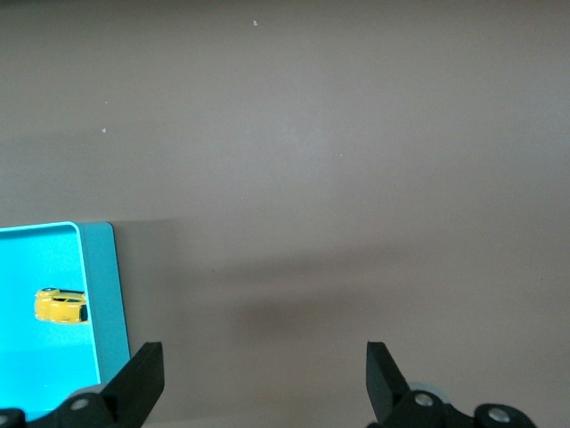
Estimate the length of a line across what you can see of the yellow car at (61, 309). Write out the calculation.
Actual size ≈ 5.1 cm
Edges: (61, 290), (61, 323)
Size in pixels = 323 − 290 = 33 px
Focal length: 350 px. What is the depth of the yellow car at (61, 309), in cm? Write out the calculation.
Depth = focal length × actual size ÷ size in pixels = 350 × 5.1 ÷ 33 = 54.1 cm
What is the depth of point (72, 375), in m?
0.56
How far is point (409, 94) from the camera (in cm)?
52.0
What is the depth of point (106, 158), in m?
0.53
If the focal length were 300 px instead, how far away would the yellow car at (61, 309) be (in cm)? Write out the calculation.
Depth = focal length × actual size ÷ size in pixels = 300 × 5.1 ÷ 33 = 46.4 cm
